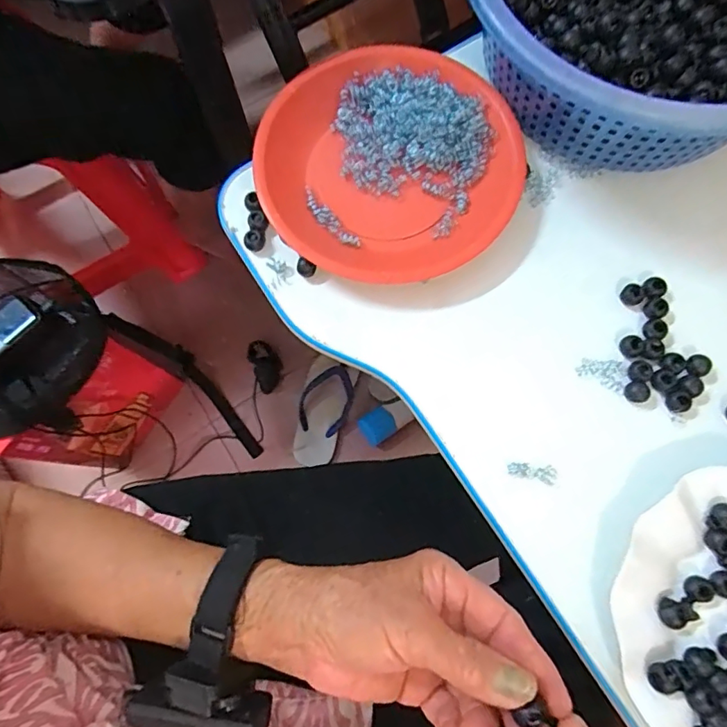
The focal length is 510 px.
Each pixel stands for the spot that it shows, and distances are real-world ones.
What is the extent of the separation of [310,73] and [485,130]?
14.3cm

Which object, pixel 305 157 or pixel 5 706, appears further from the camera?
pixel 305 157

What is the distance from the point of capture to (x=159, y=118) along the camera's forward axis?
617mm

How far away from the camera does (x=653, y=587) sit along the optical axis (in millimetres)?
314

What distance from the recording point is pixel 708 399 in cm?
35.5

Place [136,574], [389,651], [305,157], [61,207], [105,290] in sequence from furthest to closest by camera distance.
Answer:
[61,207]
[105,290]
[305,157]
[136,574]
[389,651]

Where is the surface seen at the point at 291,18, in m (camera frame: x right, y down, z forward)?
(-0.073, -0.349, 0.520)

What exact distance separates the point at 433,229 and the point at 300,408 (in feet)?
2.126

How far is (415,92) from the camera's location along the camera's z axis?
39.5 centimetres

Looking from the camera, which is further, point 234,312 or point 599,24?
point 234,312

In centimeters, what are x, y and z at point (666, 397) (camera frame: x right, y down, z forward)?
(20.7, 2.3, 35.1)

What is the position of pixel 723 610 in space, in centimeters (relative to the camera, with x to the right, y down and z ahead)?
(22.2, 15.2, 31.6)

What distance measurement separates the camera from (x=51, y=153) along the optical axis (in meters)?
0.641

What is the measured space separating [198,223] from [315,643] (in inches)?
32.03

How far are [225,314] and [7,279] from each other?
373 mm

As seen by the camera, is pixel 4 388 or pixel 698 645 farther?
pixel 4 388

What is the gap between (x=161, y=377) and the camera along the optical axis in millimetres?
895

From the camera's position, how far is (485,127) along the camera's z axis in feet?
1.279

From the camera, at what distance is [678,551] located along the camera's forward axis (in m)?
0.322

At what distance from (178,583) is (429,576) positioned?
0.140 m

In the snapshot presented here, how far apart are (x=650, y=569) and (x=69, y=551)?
1.153 ft

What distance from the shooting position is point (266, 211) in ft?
1.273

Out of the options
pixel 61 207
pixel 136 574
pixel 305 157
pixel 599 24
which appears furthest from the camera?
pixel 61 207
